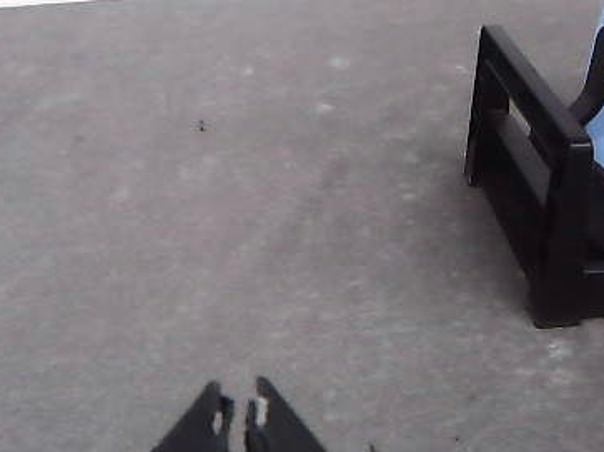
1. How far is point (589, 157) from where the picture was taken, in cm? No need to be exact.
27
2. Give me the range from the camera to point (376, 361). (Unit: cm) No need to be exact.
29
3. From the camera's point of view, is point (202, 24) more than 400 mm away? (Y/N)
Y.
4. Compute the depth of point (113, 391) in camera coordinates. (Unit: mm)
280
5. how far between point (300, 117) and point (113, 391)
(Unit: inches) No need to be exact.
9
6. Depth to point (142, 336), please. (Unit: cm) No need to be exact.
30
